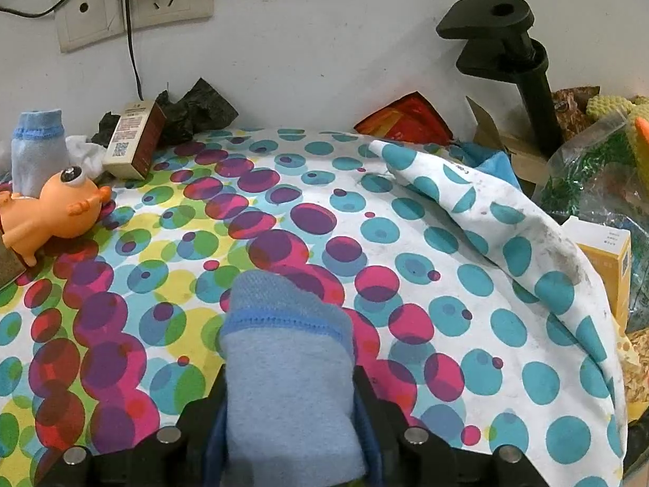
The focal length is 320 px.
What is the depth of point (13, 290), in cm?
15.7
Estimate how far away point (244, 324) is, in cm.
9.6
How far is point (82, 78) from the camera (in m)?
0.235
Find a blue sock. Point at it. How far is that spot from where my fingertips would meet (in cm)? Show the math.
Where the fingertips would meet: pixel (292, 375), depth ~ 12.9 cm
Blue sock: pixel (288, 347), depth ~ 9.3 cm
Forward = object depth - fingertip depth = 9.3 - 12.9 = -3.6 cm
Right of the fingertips ~ -0.2 cm
Down from the fingertips ~ -1.9 cm
Distance = sqrt(forward**2 + right**2 + down**2) = sqrt((-3.6)**2 + (-0.2)**2 + (-1.9)**2) = 4.1 cm
